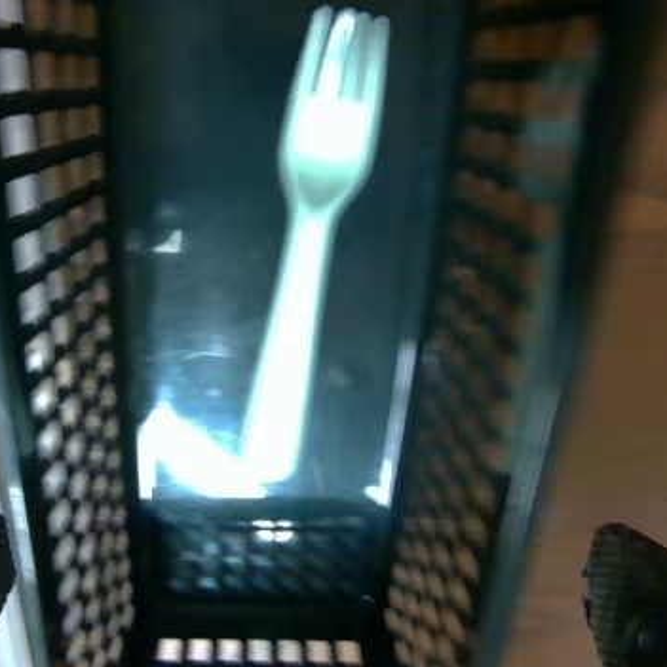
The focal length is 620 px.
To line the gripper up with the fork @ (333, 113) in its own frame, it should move 1.2 cm to the right and 5.6 cm up.
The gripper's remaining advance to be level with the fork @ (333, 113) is 13.1 cm.
